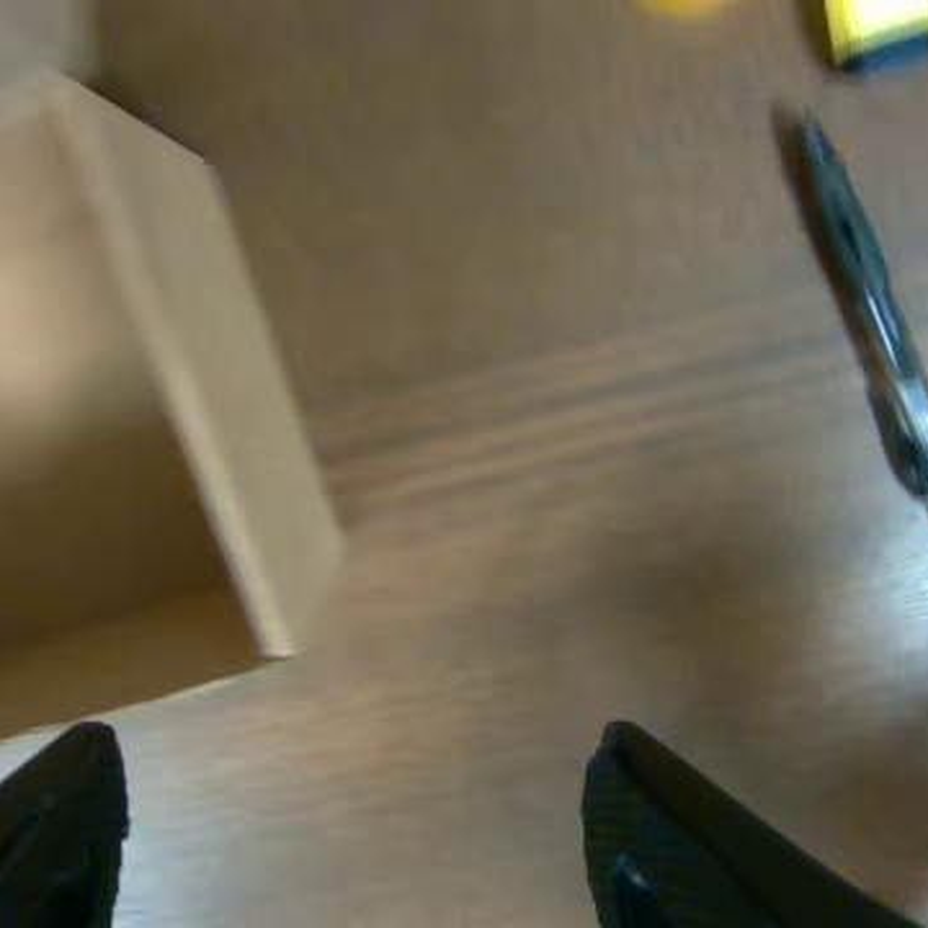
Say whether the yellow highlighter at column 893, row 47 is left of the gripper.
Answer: no
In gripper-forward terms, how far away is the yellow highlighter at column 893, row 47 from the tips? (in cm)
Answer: 19.6 cm.
